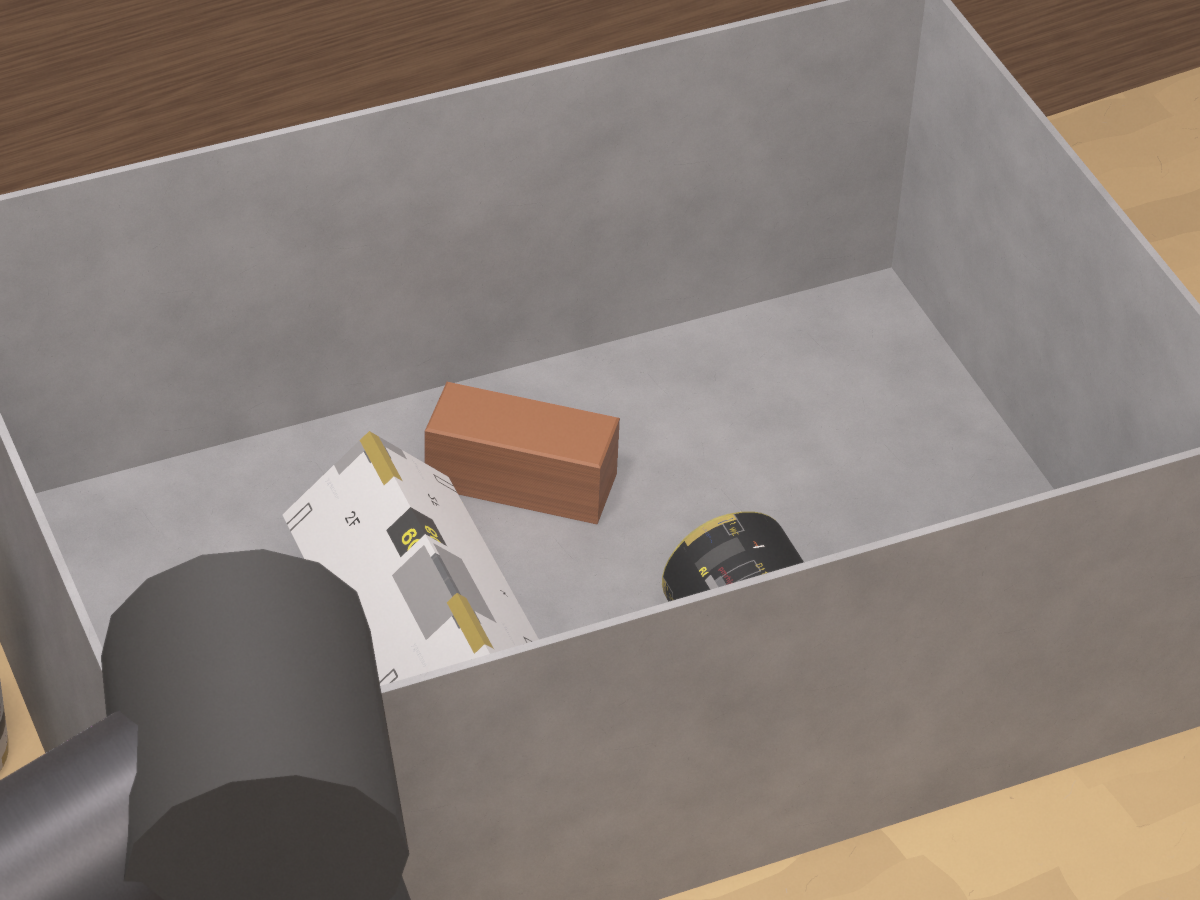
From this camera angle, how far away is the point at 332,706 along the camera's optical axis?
50.92 inches

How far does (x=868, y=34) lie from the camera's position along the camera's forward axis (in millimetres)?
1945

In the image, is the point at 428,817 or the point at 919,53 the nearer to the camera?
the point at 428,817

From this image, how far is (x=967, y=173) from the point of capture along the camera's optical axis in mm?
1951

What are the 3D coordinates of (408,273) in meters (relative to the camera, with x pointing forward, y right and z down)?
(1.924, -0.109, -0.101)

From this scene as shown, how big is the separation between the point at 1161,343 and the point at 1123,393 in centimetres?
6.2

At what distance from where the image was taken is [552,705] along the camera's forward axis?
1.59 meters

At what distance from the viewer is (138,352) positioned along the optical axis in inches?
74.02

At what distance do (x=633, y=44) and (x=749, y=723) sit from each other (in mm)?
1660

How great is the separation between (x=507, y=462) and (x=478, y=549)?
0.09m

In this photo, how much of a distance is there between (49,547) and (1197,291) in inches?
32.00

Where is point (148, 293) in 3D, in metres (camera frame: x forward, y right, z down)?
(1.854, -0.248, -0.086)

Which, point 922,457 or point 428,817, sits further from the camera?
point 922,457

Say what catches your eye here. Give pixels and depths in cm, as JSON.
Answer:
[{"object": "block", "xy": [523, 451], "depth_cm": 189.2}]

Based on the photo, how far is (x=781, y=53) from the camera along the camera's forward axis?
1.93 metres

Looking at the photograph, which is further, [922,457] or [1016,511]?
[922,457]

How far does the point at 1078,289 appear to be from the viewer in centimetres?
185.7

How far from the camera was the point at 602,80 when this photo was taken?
6.184 ft
